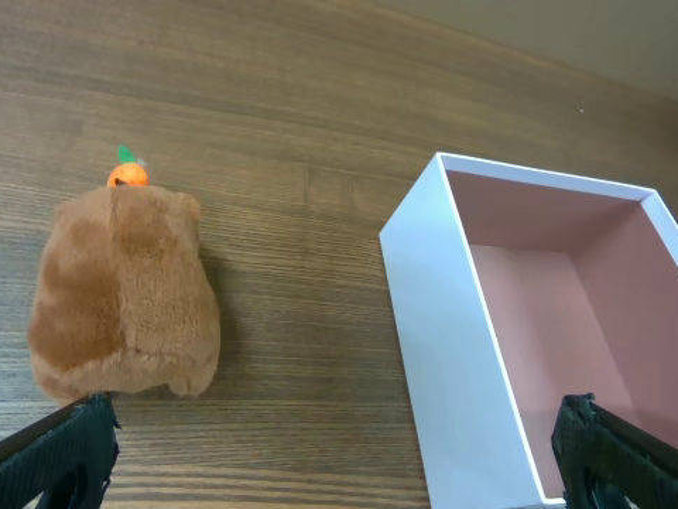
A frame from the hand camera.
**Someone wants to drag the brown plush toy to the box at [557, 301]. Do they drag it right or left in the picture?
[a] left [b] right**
[b]

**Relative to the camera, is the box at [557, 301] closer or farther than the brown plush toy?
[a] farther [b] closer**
[a]

